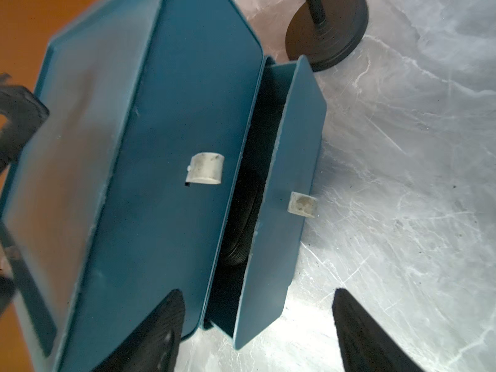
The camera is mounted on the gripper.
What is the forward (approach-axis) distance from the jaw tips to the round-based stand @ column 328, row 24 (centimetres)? 28.0 centimetres
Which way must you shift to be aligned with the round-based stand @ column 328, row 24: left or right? Right
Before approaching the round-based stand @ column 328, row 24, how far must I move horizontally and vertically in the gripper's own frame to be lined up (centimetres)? 9.2 centimetres to the right, then 14.0 centimetres up
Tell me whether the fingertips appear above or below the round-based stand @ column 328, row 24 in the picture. Below
